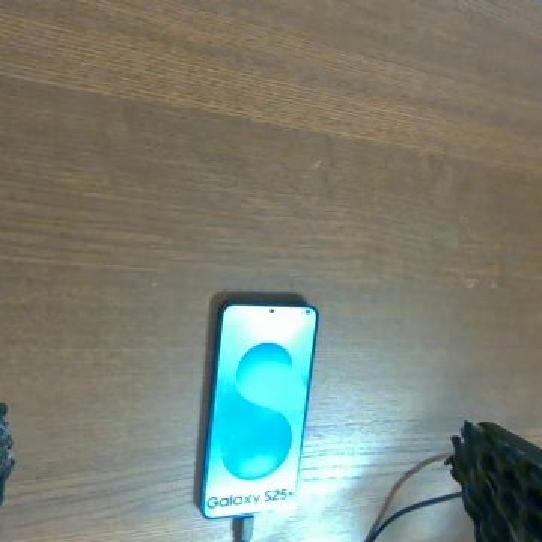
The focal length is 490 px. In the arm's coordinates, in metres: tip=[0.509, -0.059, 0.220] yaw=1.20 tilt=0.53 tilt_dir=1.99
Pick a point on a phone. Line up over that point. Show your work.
Phone: at (265, 331)
Where the gripper would land: (100, 294)
Error right in the image ≈ 0.109 m
Error up in the image ≈ -0.029 m
Image right, in the arm's axes = (cos(yaw), sin(yaw)) = (cos(1.20), sin(1.20)) = (0.362, 0.932)
Image up, in the arm's axes = (-sin(yaw), cos(yaw)) = (-0.932, 0.362)
Move = error right * image right + error up * image up = 0.109 * (0.362, 0.932) + (-0.029) * (-0.932, 0.362) = (0.066, 0.091) m
Goal = tip + move = (0.509, -0.059) + (0.066, 0.091) = (0.575, 0.032) m
Length of the move = sqrt(0.066^2 + 0.091^2) = 0.112 m
Lined up to begin with (within 0.02 m)? 0.112 >= 0.02, so no
